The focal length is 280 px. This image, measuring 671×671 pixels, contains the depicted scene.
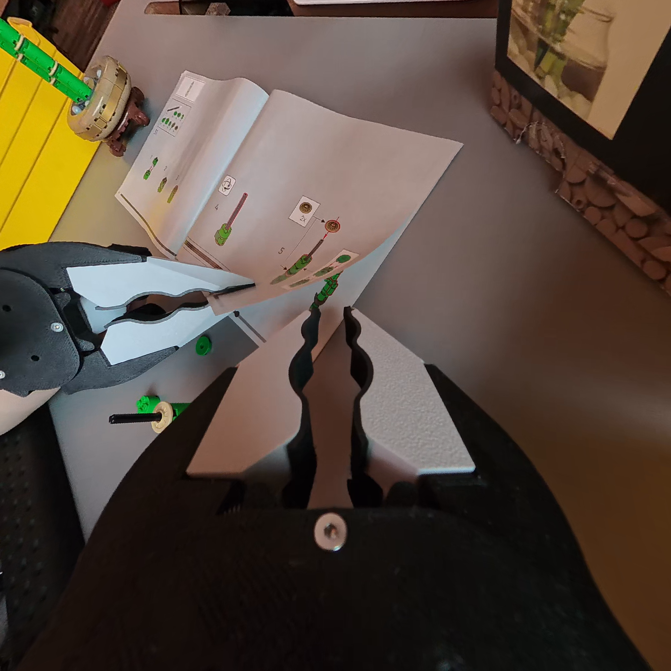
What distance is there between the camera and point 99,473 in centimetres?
26.6

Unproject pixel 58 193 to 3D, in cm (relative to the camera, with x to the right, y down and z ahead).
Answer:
(-42.5, -21.9, 43.2)

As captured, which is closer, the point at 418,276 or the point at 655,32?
the point at 655,32

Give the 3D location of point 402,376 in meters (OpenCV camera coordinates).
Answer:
(0.021, 0.013, 0.091)

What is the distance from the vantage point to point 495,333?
0.137 metres

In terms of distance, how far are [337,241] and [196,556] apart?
17.8cm

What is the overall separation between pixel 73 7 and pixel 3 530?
20.249ft

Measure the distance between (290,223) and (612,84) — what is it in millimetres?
175

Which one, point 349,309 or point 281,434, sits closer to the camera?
point 281,434

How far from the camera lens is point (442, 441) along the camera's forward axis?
0.230ft

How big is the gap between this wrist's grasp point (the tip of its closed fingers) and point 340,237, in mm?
65

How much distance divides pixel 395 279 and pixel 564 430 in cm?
10.7

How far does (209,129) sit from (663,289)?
0.357m

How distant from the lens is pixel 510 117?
0.469 ft

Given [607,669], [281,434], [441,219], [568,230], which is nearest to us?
[607,669]

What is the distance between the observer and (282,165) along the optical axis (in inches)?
9.00

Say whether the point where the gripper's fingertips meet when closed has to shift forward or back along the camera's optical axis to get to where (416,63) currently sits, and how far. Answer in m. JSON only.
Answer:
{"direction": "forward", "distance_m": 0.037}

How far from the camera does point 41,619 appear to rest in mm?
226

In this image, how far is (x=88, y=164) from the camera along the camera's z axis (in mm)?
437

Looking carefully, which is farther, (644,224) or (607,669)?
(644,224)

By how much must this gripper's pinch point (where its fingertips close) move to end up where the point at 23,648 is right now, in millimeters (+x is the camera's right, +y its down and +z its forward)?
(-252, 268, 76)

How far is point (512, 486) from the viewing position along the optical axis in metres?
0.061

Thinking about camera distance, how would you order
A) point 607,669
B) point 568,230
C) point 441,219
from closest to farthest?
point 607,669
point 568,230
point 441,219

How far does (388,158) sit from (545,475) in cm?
19.5

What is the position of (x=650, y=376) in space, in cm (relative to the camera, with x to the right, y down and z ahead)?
(12.2, 1.6, 10.9)

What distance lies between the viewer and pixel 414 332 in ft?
0.509

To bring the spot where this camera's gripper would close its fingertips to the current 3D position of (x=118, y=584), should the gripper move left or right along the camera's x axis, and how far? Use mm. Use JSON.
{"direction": "left", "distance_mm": 35}
